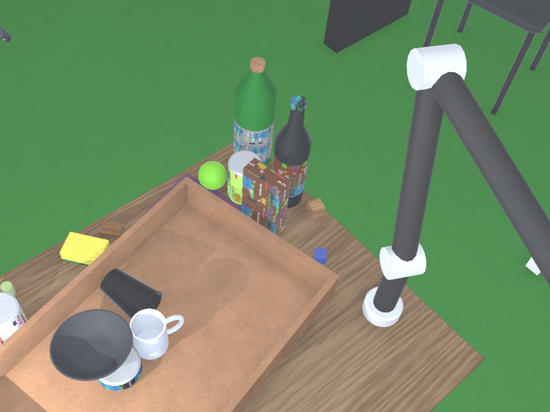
Along the camera's viewing axis, the bottle located at [255, 111] is 4.5ft out.
The spot at [325, 193] lies at roughly 8.1ft from the camera.
The cube located at [320, 255] sits 4.6ft from the camera.
Looking through the camera, the cup located at [129, 292] is about 4.1ft away.
As the crow flies, the cube located at [320, 255] to the cup located at [129, 292] is 1.3ft.
From the viewpoint of this photo, the bowl located at [91, 345] is 4.0ft away.
The camera depth at the spot at [248, 373] is 4.1ft.
The depth of the spot at [193, 152] exceeds that of the spot at [192, 298] by 4.0ft.
